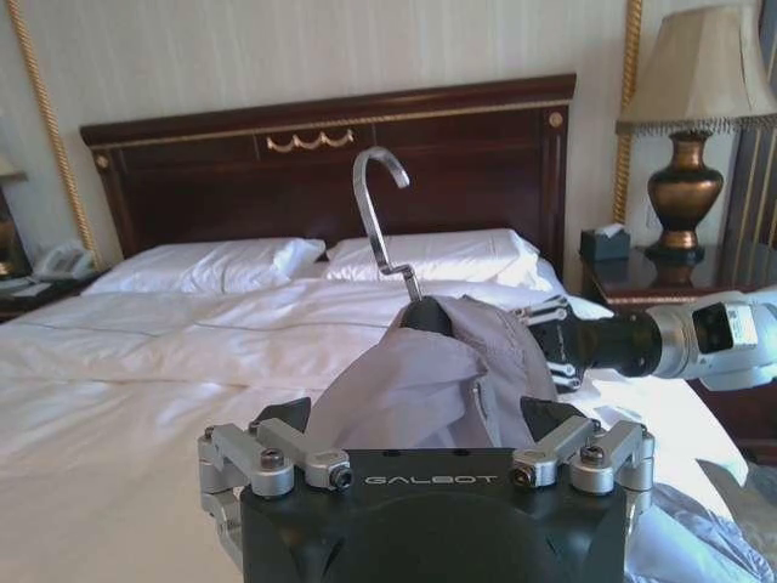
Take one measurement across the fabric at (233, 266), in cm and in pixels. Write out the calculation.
Physical span ≈ 77.7 cm
Edges: (105, 275), (313, 261)
Span in the image = √((313 − 105)² + (275 − 261)²) = 208 px
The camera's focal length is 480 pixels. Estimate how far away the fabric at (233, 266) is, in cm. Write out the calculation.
Distance = focal length × physical span / span in the image = 480 × 77.7 / 208 = 179.3 cm
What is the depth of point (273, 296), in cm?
130.8
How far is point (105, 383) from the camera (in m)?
1.10
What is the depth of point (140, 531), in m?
0.66
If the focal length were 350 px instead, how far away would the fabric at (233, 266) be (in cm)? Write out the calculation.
Distance = focal length × physical span / span in the image = 350 × 77.7 / 208 = 130.7 cm
